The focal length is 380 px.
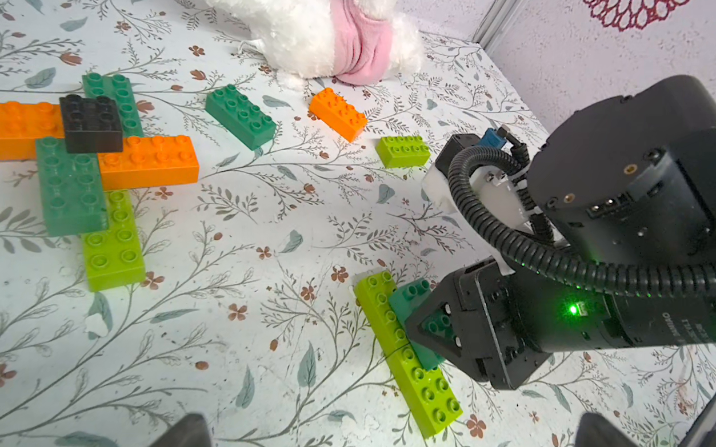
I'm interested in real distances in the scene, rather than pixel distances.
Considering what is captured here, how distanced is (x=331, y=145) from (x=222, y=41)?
0.589 ft

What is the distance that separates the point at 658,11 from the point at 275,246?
702mm

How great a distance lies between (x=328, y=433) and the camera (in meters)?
0.280

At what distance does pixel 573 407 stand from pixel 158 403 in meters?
0.368

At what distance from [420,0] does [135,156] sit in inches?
23.99

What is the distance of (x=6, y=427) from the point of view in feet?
0.745

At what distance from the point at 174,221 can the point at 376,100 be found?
316mm

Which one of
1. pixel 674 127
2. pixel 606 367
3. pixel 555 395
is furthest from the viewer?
pixel 606 367

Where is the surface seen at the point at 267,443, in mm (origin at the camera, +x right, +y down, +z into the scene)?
(-58, 136, 264)

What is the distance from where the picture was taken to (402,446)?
292mm

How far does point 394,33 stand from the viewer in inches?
18.51

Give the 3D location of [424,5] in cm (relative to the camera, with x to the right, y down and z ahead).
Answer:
(13.1, -39.6, 72.5)

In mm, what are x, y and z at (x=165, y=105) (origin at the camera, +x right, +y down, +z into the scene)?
(-184, -108, 393)

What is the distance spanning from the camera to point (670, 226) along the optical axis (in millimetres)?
122

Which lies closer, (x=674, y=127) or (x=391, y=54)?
(x=674, y=127)

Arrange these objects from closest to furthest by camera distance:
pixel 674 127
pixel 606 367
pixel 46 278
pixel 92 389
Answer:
pixel 674 127, pixel 92 389, pixel 46 278, pixel 606 367

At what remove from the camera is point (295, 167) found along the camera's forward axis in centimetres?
41.1

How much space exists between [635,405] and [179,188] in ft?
1.696

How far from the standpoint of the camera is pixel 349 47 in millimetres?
452

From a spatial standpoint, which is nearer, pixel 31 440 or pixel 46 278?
pixel 31 440

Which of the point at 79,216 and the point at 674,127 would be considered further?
the point at 79,216

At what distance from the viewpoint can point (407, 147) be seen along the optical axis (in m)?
0.474

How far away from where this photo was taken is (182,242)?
0.321 meters
